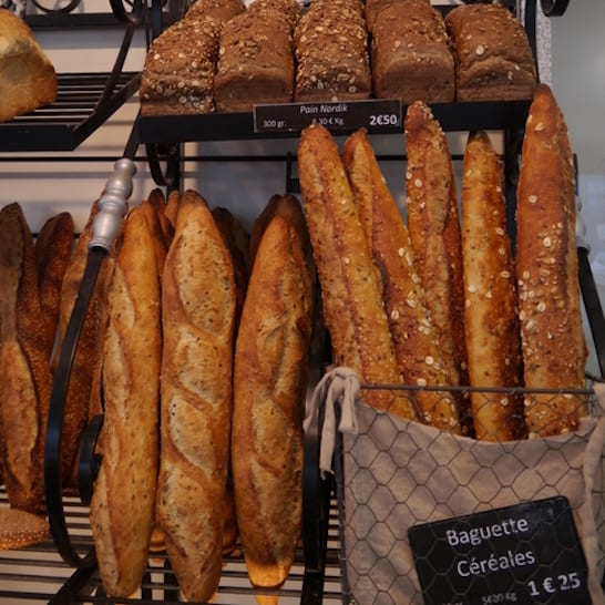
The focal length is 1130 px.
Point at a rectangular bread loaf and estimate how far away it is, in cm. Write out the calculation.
Pixel: (490, 54)
Edges: (465, 4), (512, 99)
Size in pixels = √((512 − 465)² + (99 − 4)²) = 106 px
True size ≈ 11.7 cm
Distance = focal length × true size ÷ size in pixels = 1130 × 11.7 ÷ 106 = 124.7 cm
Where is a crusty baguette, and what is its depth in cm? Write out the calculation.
Pixel: (196, 397)
Edges: (193, 600), (196, 194)
Size in pixels = √((196 − 193)² + (600 − 194)²) = 406 px
True size ≈ 44.6 cm
Distance = focal length × true size ÷ size in pixels = 1130 × 44.6 ÷ 406 = 124.1 cm
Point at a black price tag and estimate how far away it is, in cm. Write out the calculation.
Pixel: (329, 116)
Edges: (254, 118), (400, 114)
Size in pixels = √((400 − 254)² + (118 − 114)²) = 146 px
True size ≈ 15.9 cm
Distance = focal length × true size ÷ size in pixels = 1130 × 15.9 ÷ 146 = 123.1 cm
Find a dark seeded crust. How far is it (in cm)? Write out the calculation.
Pixel: (550, 270)
Edges: (543, 84), (553, 433)
Size in pixels = √((553 − 543)² + (433 − 84)²) = 349 px
True size ≈ 35.9 cm
Distance = focal length × true size ÷ size in pixels = 1130 × 35.9 ÷ 349 = 116.2 cm
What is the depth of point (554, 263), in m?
1.16
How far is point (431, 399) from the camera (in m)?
1.18
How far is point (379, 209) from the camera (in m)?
1.22
